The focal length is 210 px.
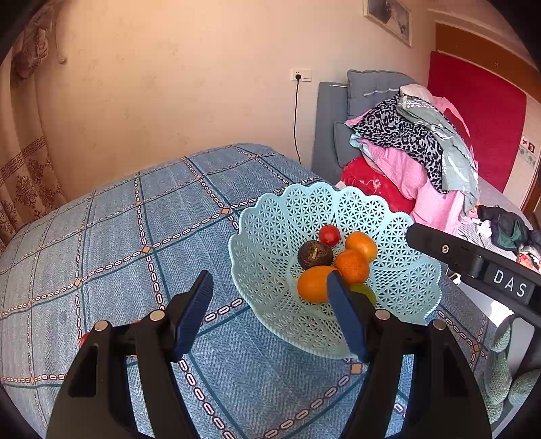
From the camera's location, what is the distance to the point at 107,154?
79.4cm

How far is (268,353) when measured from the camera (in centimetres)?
16.2

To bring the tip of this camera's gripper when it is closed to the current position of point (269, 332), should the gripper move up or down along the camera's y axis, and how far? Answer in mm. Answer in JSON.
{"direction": "down", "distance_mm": 71}

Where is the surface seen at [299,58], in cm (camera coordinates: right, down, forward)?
(20.5, -106.2, 103.7)

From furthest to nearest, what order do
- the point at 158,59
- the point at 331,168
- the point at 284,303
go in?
the point at 331,168
the point at 158,59
the point at 284,303

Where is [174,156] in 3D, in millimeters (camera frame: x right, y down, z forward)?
(-517, -362, 1034)

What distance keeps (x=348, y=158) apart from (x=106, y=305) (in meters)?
1.50

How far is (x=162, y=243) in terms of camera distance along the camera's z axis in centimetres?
25.8

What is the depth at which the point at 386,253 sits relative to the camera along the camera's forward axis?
0.23 m

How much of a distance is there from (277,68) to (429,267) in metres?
1.31

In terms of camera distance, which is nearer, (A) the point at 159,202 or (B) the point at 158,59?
(A) the point at 159,202

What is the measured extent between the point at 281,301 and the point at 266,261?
4.8cm

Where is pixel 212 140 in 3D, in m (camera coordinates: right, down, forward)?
(-0.317, -0.470, 1.108)

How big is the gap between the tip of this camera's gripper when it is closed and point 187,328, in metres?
0.07

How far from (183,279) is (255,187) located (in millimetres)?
195

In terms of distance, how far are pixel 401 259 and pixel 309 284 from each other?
125mm

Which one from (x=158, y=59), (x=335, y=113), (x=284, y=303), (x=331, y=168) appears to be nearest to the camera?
(x=284, y=303)

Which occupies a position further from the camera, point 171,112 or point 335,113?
point 335,113

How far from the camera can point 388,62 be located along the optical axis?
1374 mm

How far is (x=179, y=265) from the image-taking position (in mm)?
234

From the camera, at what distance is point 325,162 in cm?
150.5

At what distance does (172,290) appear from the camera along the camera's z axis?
0.21 metres

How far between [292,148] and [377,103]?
0.76 m

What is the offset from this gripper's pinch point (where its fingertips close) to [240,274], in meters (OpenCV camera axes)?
(-0.022, 0.008, 0.035)

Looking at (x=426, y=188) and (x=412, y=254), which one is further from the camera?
(x=426, y=188)

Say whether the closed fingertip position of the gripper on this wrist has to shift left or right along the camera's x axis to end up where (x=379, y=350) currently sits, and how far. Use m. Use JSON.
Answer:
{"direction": "right", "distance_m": 0.038}

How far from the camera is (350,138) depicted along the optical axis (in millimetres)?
1266
